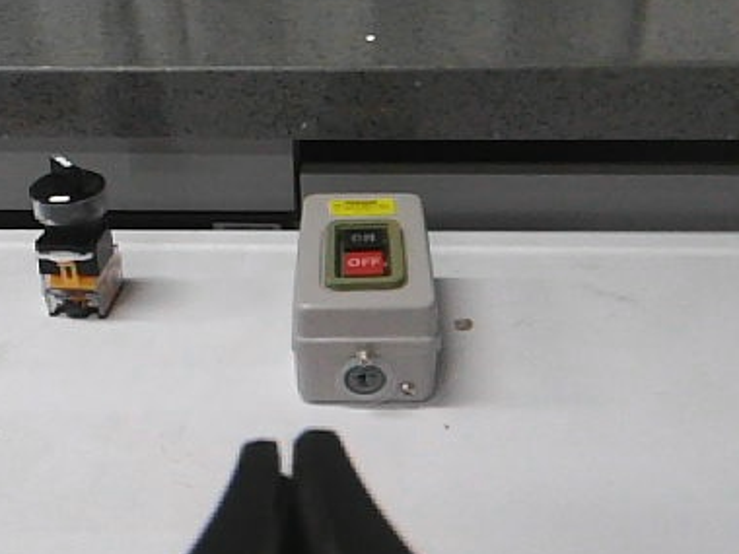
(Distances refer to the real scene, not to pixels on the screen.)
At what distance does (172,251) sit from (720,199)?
29.1 cm

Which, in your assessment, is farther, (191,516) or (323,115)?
(323,115)

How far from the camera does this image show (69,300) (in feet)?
1.461

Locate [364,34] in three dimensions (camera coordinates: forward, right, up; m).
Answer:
(0.524, -0.003, 0.133)

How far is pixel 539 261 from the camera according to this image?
0.502m

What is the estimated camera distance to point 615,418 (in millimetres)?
396

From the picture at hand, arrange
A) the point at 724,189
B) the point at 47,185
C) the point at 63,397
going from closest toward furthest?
the point at 63,397 → the point at 47,185 → the point at 724,189

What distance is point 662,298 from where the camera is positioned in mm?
473

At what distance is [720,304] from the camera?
469mm

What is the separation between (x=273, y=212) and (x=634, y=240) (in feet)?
0.639

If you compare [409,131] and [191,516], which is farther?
[409,131]

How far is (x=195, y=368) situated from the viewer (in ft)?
1.380

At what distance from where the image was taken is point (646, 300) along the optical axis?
1.547ft

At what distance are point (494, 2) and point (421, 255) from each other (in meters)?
0.230

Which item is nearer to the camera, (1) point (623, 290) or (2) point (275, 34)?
(1) point (623, 290)

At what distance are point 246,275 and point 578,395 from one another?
17.6cm

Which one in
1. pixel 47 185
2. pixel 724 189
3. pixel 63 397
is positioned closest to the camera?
pixel 63 397

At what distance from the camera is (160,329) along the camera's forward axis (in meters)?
0.446

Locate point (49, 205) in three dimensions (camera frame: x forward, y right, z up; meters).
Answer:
(0.419, -0.144, 0.032)

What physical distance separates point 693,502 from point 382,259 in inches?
5.73

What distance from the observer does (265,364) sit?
1.392 feet

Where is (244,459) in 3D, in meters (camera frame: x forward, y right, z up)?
(0.103, -0.013, -0.020)

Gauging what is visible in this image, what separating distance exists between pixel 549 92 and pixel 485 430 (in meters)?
0.180
